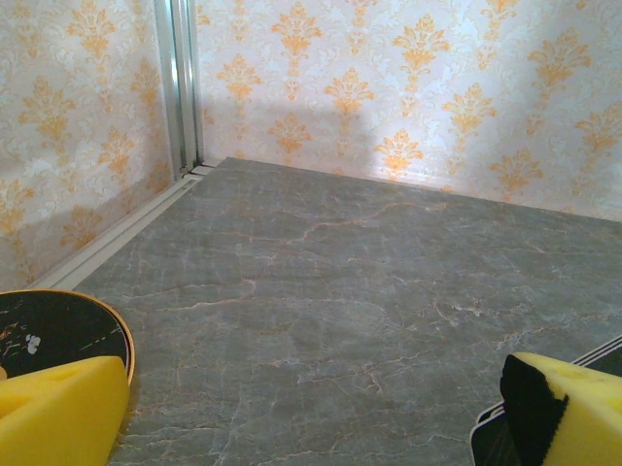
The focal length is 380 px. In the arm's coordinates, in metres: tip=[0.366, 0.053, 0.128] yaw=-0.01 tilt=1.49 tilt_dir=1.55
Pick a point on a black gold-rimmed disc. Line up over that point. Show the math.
Black gold-rimmed disc: pixel (54, 331)
Spot straight below the gripper: below the picture
Error right in the picture ≈ -0.140 m
Error up in the picture ≈ 0.098 m
Picture right, in the arm's axes = (cos(yaw), sin(yaw)) = (cos(-0.01), sin(-0.01)) = (1.000, -0.010)
Picture up, in the arm's axes = (-sin(yaw), cos(yaw)) = (0.010, 1.000)
Move = error right × picture right + error up × picture up = -0.140 × (1.000, -0.010) + 0.098 × (0.010, 1.000) = (-0.139, 0.099) m
Goal = tip + move = (0.366, 0.053) + (-0.139, 0.099) = (0.227, 0.152) m
Length of the move = √((-0.139)² + 0.099²) = 0.171 m
Lined up before moving (within 0.02 m)? 0.171 ≥ 0.02, so no
